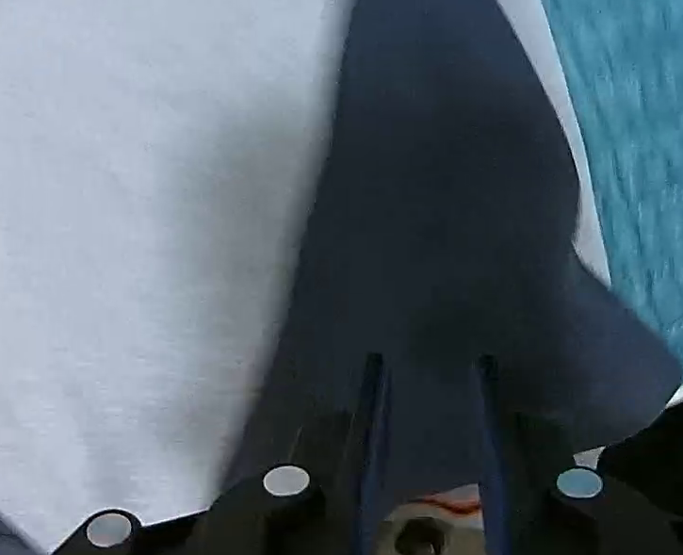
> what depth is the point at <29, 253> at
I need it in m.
0.274
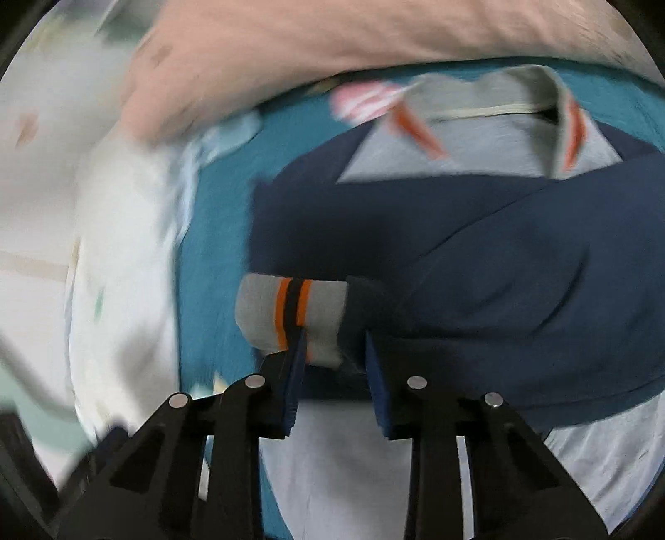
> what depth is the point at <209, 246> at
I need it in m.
0.313
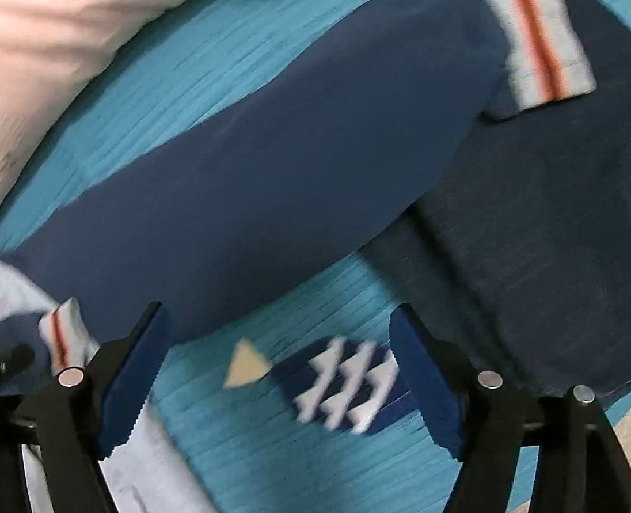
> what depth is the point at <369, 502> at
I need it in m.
0.203
